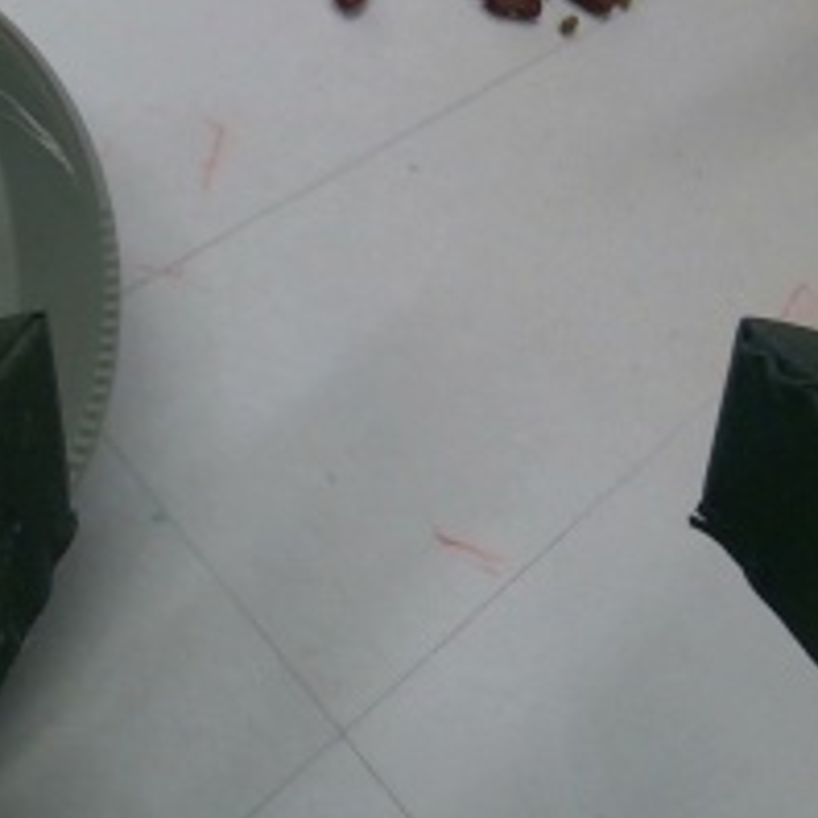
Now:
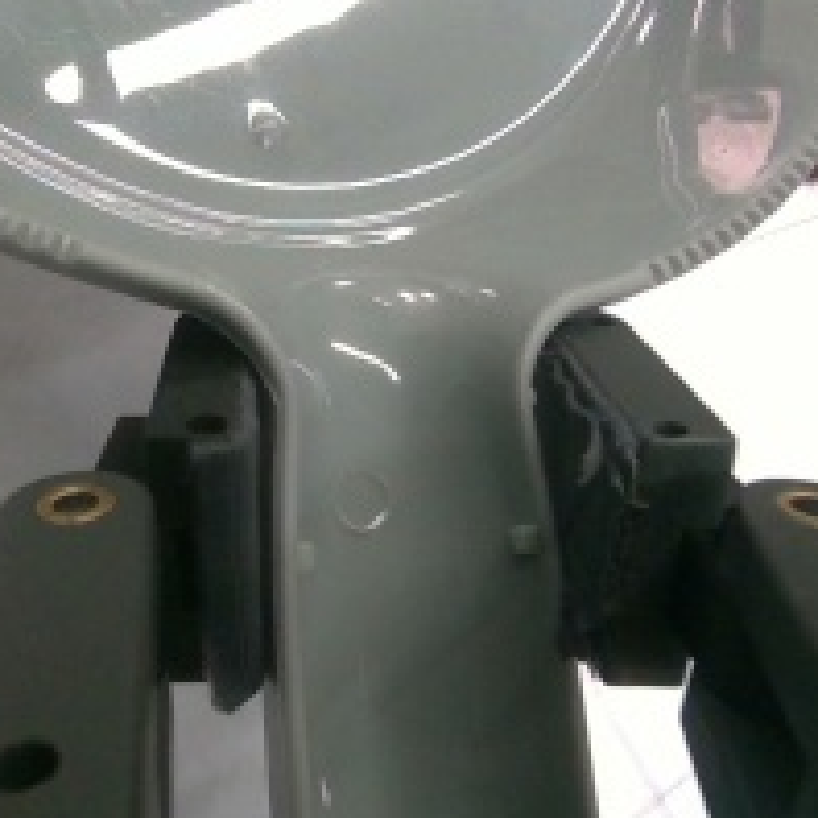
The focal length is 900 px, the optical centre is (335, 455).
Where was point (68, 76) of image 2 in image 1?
out of view
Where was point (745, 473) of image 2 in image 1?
[448, 357]
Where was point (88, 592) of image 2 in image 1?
on the gripper
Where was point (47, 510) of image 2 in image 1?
on the gripper
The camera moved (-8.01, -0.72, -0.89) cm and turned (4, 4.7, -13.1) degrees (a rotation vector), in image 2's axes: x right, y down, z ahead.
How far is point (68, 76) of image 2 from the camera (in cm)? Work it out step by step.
Match in image 1: out of view, so can't triangulate
Depth ~ 10.6 cm
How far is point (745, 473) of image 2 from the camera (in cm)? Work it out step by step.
Match in image 1: (448, 357)
Lens distortion: small
Without the rotation = (448, 357) rotated by (-4, -4.7, 13.1) degrees = (386, 440)
Parallax in x = 386 - 745 = -359 px
Pixels from centre = 386 - 335 = 51 px
Depth = (focal length * move right - pixels from centre * move ahead) / parallax = (900 * (-8.01) - 51 * (-0.89)) / (-359) = (-7209 - (-45.39)) / (-359) = -7163.61 / (-359) = 20.0 cm
